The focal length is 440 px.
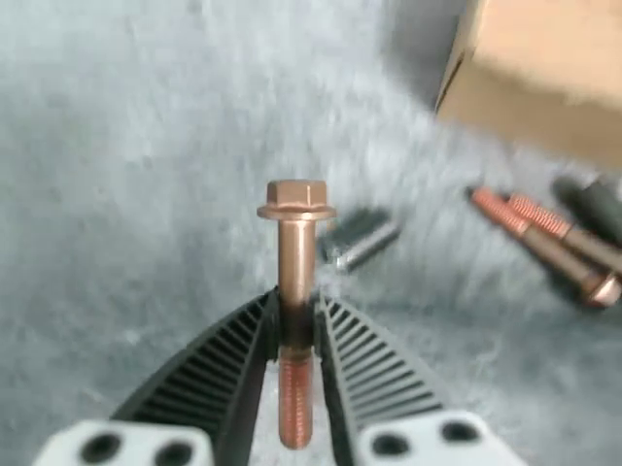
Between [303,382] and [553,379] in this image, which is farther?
[553,379]

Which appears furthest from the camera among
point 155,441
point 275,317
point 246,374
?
point 275,317

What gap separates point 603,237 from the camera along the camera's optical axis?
0.186 meters

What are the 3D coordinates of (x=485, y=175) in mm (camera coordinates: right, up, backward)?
(79, 26, -199)

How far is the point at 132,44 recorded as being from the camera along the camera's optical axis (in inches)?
8.71

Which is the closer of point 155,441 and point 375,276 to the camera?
point 155,441

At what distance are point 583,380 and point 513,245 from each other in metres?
0.060

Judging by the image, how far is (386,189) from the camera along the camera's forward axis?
19.9 cm

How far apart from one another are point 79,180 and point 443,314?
0.572ft

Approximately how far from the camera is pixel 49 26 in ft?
0.741

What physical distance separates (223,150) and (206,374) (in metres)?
0.133

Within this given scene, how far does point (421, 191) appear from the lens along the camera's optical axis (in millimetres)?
198

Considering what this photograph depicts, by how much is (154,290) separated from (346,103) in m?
0.123

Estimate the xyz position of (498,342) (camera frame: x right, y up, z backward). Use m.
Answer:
(0.077, -0.045, -0.181)

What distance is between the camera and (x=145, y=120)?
210mm

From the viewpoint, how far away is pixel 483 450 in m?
0.070

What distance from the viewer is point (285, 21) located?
0.727 feet

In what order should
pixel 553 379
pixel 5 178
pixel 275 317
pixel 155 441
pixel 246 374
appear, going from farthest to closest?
pixel 5 178 → pixel 553 379 → pixel 275 317 → pixel 246 374 → pixel 155 441

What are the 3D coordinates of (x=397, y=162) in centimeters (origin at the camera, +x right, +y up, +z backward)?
(4.0, 3.2, -20.2)

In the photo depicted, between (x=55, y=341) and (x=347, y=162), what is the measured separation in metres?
0.148

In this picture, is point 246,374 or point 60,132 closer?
point 246,374

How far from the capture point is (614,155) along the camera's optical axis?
0.612ft

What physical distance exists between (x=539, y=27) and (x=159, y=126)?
0.191 meters
